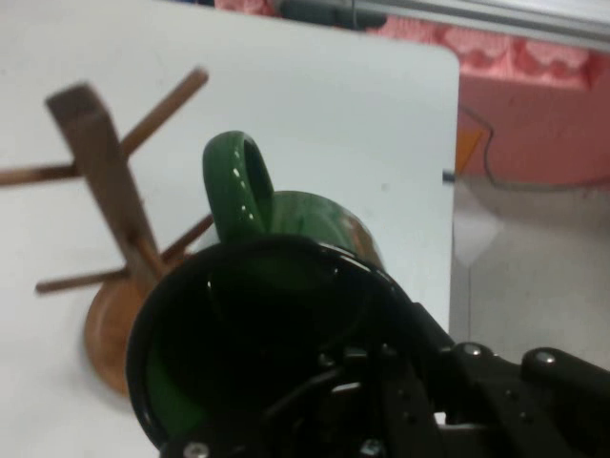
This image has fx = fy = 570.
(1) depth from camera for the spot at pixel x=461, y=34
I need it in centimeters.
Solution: 108.7 cm.
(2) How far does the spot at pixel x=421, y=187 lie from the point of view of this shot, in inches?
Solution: 25.0 in.
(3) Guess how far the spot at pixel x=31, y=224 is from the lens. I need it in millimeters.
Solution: 577 mm.
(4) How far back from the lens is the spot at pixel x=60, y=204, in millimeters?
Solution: 590 mm.
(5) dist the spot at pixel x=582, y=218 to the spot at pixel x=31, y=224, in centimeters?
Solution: 122.4 cm.
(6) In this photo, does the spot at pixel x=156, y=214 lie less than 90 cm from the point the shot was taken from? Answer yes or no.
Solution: Yes.
